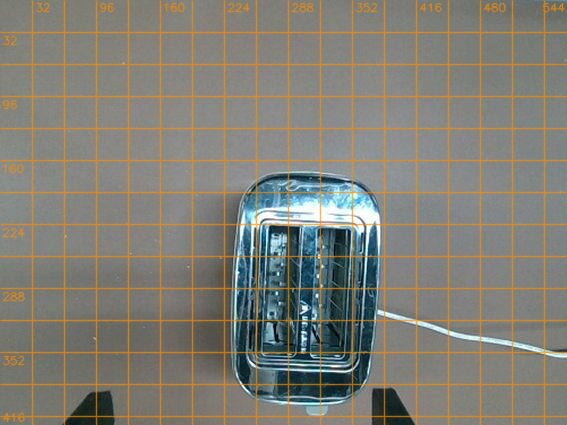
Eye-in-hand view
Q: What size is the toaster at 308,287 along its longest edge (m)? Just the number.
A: 0.247
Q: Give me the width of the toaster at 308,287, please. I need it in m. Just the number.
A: 0.154
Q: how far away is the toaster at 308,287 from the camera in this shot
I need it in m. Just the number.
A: 0.468
